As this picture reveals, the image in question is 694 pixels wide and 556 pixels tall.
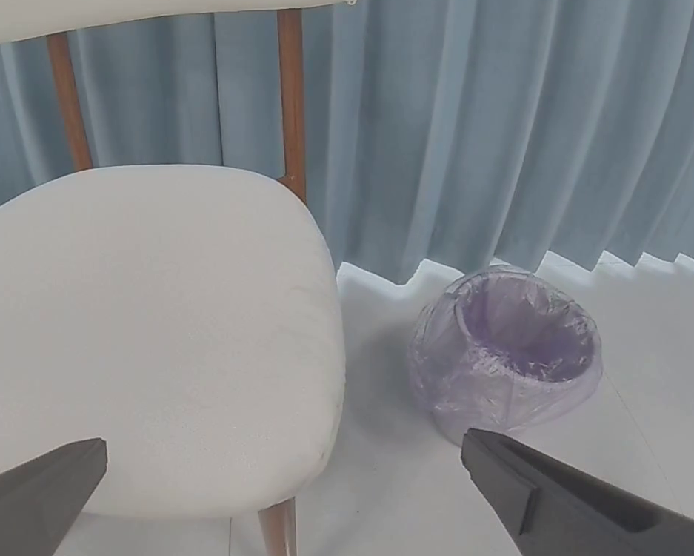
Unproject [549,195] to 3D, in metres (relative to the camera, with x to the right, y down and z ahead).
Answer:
(0.486, -0.187, 0.860)

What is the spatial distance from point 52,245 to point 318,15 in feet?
1.70

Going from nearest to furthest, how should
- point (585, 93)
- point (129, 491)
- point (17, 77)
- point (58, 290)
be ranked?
point (129, 491), point (58, 290), point (17, 77), point (585, 93)

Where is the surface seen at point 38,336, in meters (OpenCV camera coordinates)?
(-0.198, 0.042, 0.198)

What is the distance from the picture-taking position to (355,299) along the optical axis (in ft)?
3.00

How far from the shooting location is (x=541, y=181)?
0.86 metres

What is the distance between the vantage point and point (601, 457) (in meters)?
0.64

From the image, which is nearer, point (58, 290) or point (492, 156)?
point (58, 290)

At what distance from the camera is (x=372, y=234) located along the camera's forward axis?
0.89 m

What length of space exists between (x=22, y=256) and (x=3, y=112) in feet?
1.62

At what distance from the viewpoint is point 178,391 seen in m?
0.19

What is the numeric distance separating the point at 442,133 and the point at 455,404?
0.50m

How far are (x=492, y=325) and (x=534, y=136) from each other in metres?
0.46

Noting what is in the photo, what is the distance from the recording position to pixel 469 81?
721mm

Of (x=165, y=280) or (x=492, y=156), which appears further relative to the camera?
(x=492, y=156)

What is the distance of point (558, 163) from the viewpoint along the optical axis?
812 mm

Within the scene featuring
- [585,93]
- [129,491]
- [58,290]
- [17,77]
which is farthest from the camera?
[585,93]

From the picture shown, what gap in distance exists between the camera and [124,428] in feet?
0.55

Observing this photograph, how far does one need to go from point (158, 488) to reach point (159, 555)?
45.5cm

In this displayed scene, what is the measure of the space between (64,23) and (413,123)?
1.943 feet

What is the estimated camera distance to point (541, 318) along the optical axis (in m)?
0.62

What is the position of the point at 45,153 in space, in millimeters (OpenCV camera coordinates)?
(-550, -227, 544)
